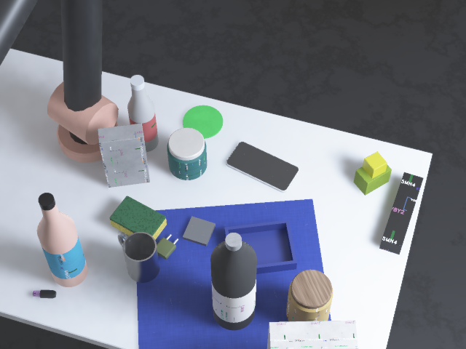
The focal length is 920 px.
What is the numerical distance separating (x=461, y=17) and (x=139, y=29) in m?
1.120

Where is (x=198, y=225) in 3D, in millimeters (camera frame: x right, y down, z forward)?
(-76, 114, 2040)

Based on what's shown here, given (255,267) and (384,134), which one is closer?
(255,267)

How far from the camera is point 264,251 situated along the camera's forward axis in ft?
6.600

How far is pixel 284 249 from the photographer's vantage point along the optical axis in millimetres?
2016

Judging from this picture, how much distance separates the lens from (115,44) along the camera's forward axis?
315.1cm

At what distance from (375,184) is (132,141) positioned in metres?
0.556

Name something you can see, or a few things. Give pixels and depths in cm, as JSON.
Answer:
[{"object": "sponge", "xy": [137, 218], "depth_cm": 202.2}, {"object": "box", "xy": [401, 213], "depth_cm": 202.5}]

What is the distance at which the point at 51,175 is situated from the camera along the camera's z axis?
2.128 metres

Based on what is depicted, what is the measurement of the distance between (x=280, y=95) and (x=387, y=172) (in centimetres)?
100.9

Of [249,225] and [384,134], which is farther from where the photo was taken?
[384,134]

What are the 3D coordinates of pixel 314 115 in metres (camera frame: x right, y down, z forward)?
(0.263, -0.190, 2.985)

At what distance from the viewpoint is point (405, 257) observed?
2.011 m

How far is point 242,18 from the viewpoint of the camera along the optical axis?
126.53 inches

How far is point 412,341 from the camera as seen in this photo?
2563 mm

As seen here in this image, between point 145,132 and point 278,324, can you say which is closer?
point 278,324

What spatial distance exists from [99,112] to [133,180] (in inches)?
7.02

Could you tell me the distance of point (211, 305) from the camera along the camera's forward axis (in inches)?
76.65
